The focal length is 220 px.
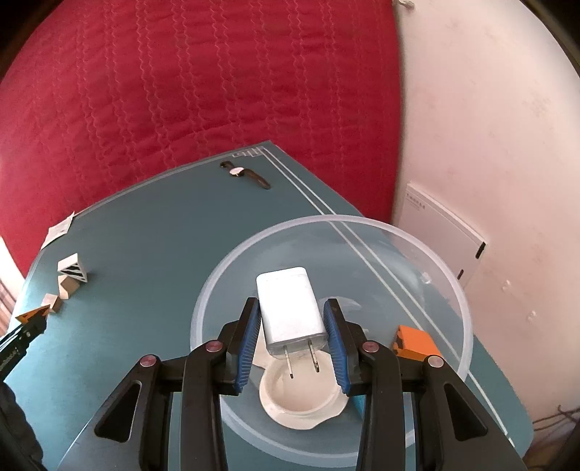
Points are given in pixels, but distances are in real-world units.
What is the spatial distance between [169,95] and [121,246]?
1.301ft

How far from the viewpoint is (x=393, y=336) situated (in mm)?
167

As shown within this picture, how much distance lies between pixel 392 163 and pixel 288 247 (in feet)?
2.388

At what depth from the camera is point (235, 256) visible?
8.18 inches

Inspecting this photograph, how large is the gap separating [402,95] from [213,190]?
746mm

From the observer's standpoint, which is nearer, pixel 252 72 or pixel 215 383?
pixel 215 383

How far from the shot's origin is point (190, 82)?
1.340 ft

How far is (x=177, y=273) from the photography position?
24.4 centimetres

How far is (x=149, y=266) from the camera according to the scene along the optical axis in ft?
0.845

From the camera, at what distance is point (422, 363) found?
0.068 m

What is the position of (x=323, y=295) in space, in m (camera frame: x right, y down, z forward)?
(0.031, 0.046, 0.207)

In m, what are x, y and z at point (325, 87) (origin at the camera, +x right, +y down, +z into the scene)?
(0.101, -0.457, 0.522)

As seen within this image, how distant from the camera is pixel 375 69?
51.4cm

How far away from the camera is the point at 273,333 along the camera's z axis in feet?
0.328

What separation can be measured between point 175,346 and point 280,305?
137 millimetres

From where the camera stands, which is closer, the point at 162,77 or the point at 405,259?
the point at 405,259

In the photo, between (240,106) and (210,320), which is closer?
(210,320)
